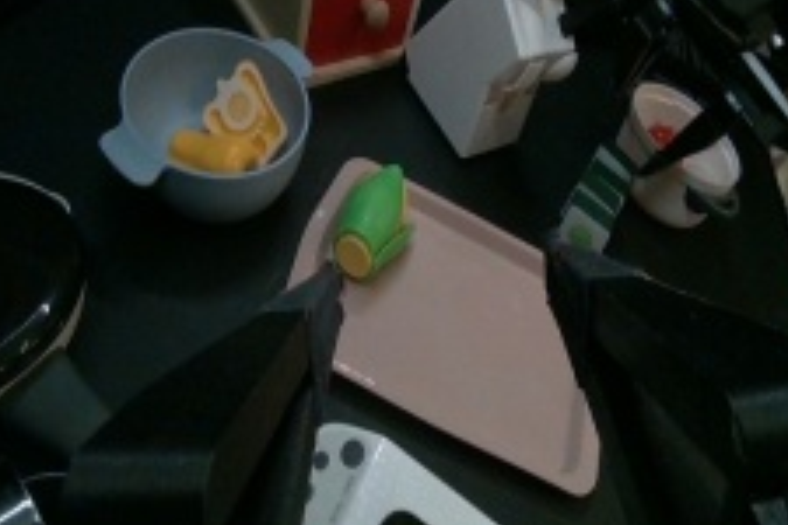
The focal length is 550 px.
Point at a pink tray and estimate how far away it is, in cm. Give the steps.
Location: (460, 334)
Opposite edges: (448, 427), (536, 252)
Apparent span = √((536 - 448)² + (427 - 252)²) = 196 px
Real span ≈ 15.7 cm
Depth = focal length × real span / apparent span = 550 × 15.7 / 196 = 44.1 cm
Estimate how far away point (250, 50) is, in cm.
45.0
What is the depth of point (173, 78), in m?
0.43
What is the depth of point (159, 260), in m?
0.38
